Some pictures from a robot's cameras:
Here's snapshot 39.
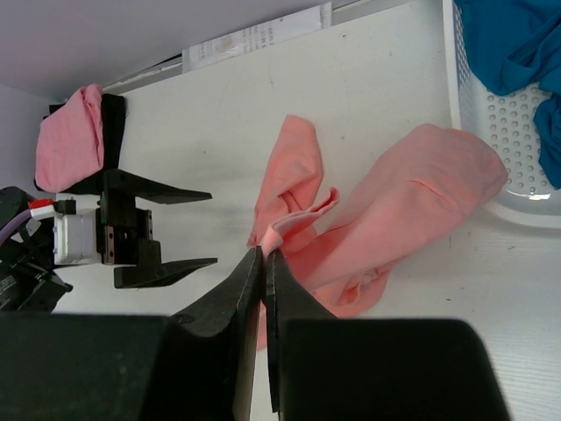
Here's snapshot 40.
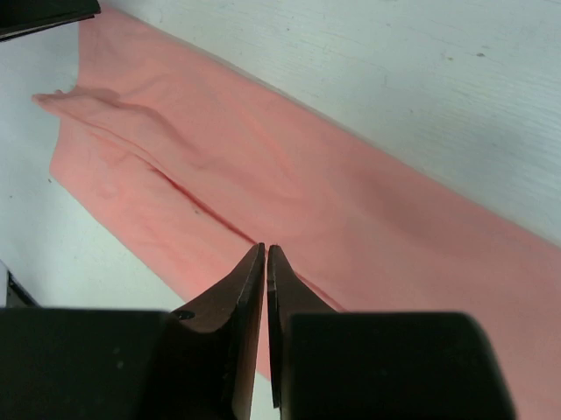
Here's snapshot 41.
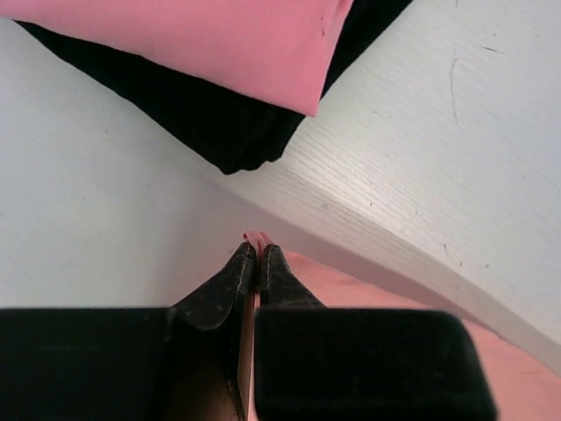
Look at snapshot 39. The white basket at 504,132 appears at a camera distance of 0.397 meters.
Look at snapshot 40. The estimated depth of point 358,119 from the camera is 0.227 meters.
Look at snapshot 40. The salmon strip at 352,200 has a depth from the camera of 0.237 meters.
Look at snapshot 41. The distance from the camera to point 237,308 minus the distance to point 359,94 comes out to -0.134 meters.
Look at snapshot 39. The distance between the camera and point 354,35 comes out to 0.502 meters.
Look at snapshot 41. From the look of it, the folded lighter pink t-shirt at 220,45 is 0.159 meters from the camera.
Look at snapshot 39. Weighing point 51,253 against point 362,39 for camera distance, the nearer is point 51,253.
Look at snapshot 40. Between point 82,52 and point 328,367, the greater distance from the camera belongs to point 82,52.
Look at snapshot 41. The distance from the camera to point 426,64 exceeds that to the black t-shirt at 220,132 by 0.029 meters.
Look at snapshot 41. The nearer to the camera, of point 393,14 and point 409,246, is point 393,14.
